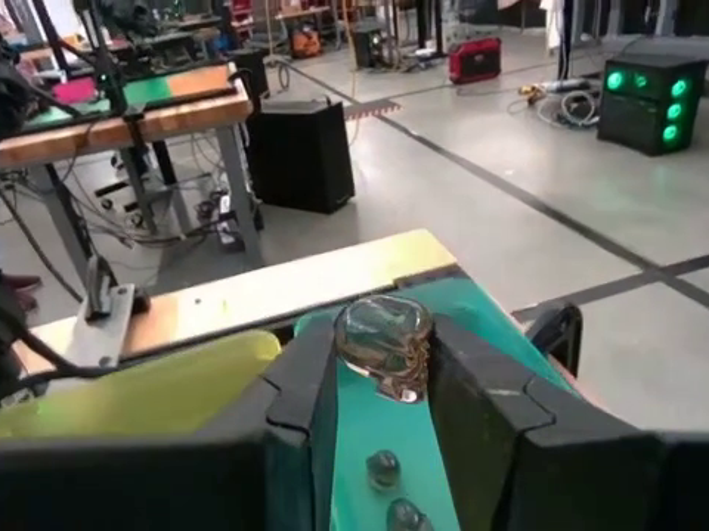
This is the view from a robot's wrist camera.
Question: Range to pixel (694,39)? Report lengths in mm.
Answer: 2659

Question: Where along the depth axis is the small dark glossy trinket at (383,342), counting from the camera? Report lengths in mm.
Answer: 107

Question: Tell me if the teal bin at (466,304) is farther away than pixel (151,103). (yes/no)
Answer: no

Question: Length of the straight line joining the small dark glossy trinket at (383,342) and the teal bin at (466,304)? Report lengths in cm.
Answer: 24.0

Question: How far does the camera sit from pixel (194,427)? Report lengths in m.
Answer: 0.325

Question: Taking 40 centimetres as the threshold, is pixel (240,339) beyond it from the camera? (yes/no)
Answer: no

